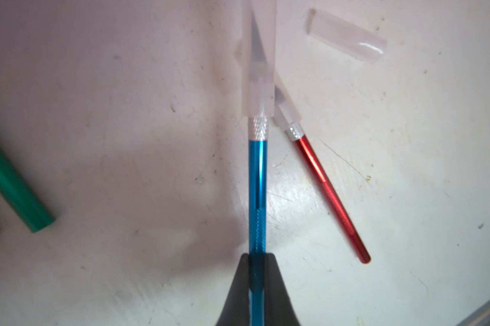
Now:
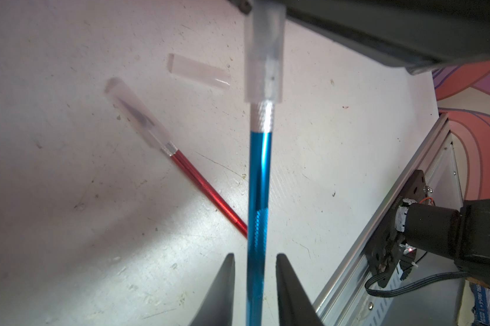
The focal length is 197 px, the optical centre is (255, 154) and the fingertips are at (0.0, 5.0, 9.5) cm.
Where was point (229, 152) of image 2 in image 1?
[356, 145]
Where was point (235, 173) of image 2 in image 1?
[359, 173]
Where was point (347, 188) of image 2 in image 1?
out of view
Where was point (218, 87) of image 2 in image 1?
[361, 56]
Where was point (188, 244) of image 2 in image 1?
[293, 244]
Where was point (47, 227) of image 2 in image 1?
[170, 195]
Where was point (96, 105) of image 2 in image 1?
[227, 69]
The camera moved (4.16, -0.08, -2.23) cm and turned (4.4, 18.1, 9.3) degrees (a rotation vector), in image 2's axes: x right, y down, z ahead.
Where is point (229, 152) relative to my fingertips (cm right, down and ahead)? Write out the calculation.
Same point in image 1: (356, 145)
Lens distortion: small
Corrected for the turn = (356, 145) rotated by (-4.4, -18.1, -9.3) degrees = (285, 151)
Shift in x = 285 - 229 = 56 px
Pixels from centre = 285 - 255 = 30 px
Depth = (focal length * move right - pixels from centre * move ahead) / shift = (197 * 4.16 - 30 * (-2.23)) / 56 = (819.52 - (-66.9)) / 56 = 886.42 / 56 = 15.8 cm
Right of the camera = (x - centre x) * depth / focal length = (229 - 255) * 15.8 / 197 = -2.1 cm
Down from the camera = (y - centre y) * depth / focal length = (152 - 154) * 15.8 / 197 = -0.2 cm
From the fingertips = (right, down, depth) - fingertips = (-2.1, -0.2, 15.8) - (0.0, 5.0, 9.5) = (-2.1, -5.2, 6.3) cm
Would closing now pinch that exact spot? no
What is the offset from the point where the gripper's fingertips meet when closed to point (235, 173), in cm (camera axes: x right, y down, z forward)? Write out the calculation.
Same point in image 1: (359, 173)
Lens distortion: small
Corrected for the turn = (359, 173) rotated by (-4.4, -18.1, -9.3) degrees = (292, 175)
Shift in x = 292 - 235 = 57 px
Pixels from centre = 292 - 255 = 37 px
Depth = (focal length * move right - pixels from centre * move ahead) / shift = (197 * 4.16 - 37 * (-2.23)) / 57 = (819.52 - (-82.51)) / 57 = 902.03 / 57 = 15.8 cm
Right of the camera = (x - centre x) * depth / focal length = (235 - 255) * 15.8 / 197 = -1.6 cm
Down from the camera = (y - centre y) * depth / focal length = (173 - 154) * 15.8 / 197 = 1.5 cm
From the fingertips = (right, down, depth) - fingertips = (-1.6, 1.5, 15.8) - (0.0, 5.0, 9.5) = (-1.6, -3.5, 6.3) cm
Would closing now pinch that exact spot? no
